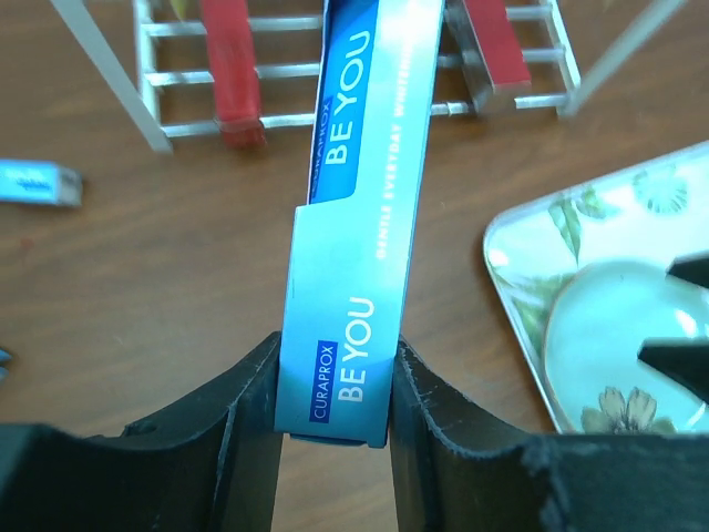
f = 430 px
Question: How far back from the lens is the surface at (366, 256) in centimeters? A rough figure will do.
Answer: Approximately 12 cm

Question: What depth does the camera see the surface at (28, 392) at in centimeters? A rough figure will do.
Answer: Approximately 37 cm

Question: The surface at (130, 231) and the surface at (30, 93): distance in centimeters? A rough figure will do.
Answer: Approximately 18 cm

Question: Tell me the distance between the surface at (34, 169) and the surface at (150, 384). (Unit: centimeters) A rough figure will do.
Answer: Approximately 21 cm

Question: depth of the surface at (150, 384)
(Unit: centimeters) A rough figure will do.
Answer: Approximately 38 cm

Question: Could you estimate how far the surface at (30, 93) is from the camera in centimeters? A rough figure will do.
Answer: Approximately 43 cm

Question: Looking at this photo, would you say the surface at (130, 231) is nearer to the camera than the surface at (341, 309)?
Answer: Nope

